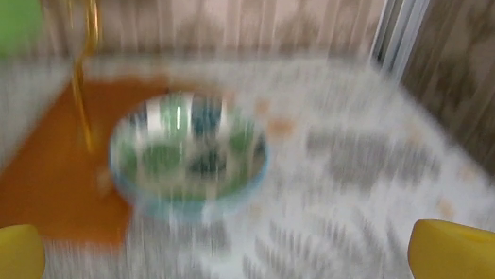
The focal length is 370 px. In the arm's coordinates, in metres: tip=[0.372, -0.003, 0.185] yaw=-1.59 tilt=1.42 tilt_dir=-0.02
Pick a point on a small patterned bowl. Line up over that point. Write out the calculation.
Small patterned bowl: pixel (189, 153)
Going straight down, the gripper lands: below the image
Offset right in the image ≈ -0.028 m
Offset up in the image ≈ 0.198 m
Image right, in the arm's axes = (cos(yaw), sin(yaw)) = (cos(-1.59), sin(-1.59)) = (-0.019, -1.000)
Image up, in the arm's axes = (-sin(yaw), cos(yaw)) = (1.000, -0.019)
Move = offset right × image right + offset up × image up = -0.028 × (-0.019, -1.000) + 0.198 × (1.000, -0.019) = (0.199, 0.024) m
New position = tip + move = (0.372, -0.003) + (0.199, 0.024) = (0.571, 0.021) m
Distance to move = √(0.199² + 0.024²) = 0.200 m
Lined up to begin with (within 0.02 m)? 0.200 ≥ 0.02, so no
